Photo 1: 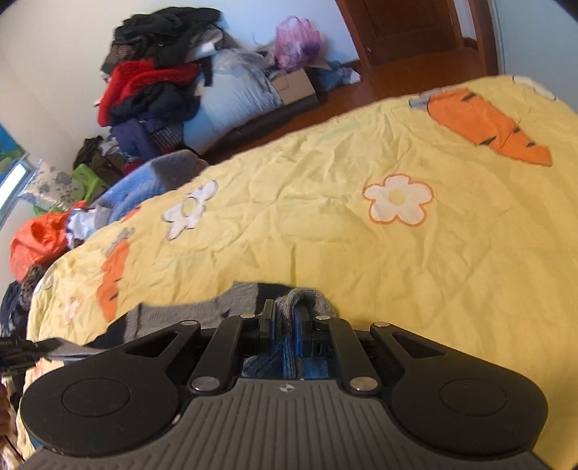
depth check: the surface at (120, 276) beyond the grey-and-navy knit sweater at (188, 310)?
Yes.
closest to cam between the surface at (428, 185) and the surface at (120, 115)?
The surface at (428, 185).
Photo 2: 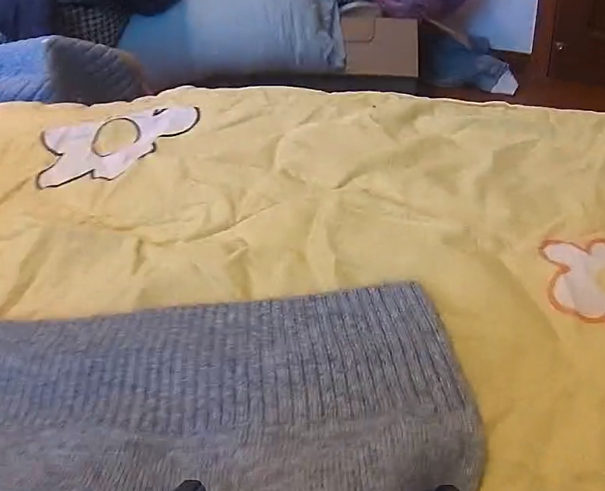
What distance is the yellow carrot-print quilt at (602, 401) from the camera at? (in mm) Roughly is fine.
176mm.
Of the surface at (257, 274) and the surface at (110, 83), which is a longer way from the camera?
The surface at (110, 83).
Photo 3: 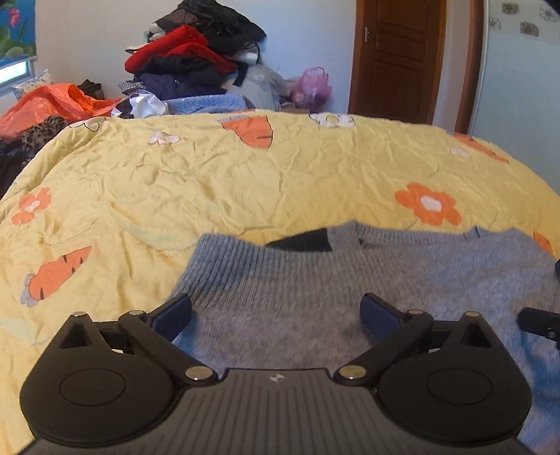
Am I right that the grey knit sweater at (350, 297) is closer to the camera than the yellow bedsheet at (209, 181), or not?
Yes.
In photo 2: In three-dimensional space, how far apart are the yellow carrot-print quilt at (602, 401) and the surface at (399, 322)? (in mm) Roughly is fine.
77mm.
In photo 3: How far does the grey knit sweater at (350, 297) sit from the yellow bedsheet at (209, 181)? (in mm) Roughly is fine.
231mm.
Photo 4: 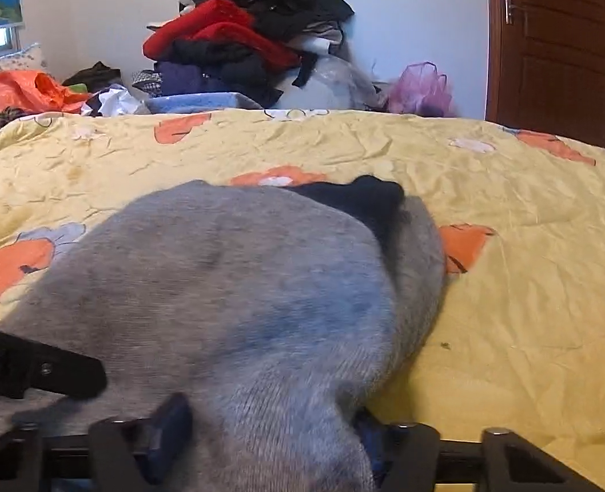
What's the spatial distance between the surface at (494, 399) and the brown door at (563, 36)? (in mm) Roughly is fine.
2499mm.
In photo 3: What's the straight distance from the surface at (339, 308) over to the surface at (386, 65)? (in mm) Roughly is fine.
2480mm.
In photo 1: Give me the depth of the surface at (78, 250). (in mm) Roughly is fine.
552mm.
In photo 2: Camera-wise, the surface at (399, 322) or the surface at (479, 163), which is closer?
The surface at (399, 322).
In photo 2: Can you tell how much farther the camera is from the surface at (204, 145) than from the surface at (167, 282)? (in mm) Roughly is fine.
87mm.
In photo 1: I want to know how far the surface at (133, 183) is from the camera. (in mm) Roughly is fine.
633mm.
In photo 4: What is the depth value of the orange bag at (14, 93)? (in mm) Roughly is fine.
935mm.
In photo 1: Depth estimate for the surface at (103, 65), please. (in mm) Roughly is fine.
1166mm.
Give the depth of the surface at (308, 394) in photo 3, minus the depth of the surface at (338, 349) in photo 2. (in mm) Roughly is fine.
-139mm.
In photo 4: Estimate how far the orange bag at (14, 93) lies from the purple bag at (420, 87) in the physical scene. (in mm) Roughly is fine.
1739mm.
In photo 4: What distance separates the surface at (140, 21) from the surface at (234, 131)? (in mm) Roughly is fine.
2455mm.
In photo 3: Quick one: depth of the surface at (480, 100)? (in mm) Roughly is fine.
948mm.
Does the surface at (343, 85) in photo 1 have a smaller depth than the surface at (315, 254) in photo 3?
No.
